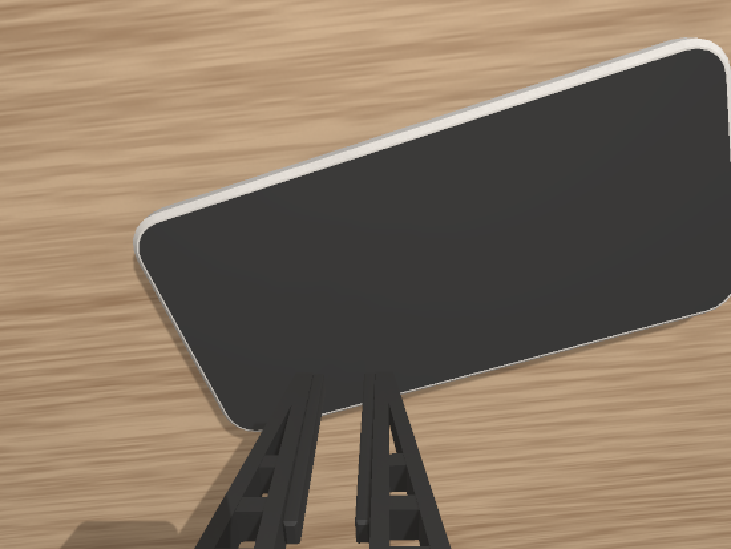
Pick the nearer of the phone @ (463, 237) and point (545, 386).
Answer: the phone @ (463, 237)
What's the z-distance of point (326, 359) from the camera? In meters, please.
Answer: 0.150 meters
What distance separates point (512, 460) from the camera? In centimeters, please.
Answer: 17.4 centimeters
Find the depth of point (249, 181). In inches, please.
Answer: 5.2 inches
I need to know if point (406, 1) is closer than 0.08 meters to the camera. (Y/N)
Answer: N
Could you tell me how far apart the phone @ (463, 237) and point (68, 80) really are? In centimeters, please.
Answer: 10.0 centimeters
